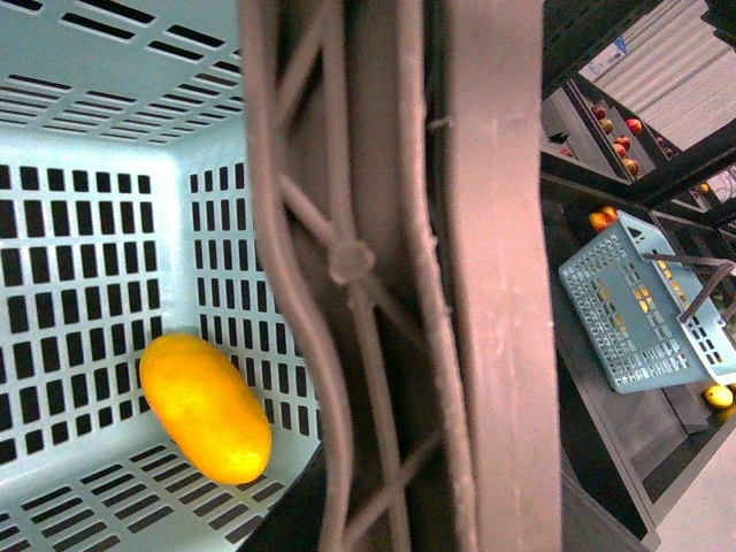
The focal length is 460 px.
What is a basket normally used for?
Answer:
It is used for holding and carrying things.
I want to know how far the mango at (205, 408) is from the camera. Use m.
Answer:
0.272 m
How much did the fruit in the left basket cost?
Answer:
Can't tell from the photo.
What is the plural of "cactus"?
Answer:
The plural of "cactus" is "cacti" or "cactuses".
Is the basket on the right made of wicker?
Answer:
No, it looks like plastic.
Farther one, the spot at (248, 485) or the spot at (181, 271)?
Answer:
the spot at (181, 271)
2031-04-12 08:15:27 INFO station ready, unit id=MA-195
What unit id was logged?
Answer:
The logged unit id was MA-195.
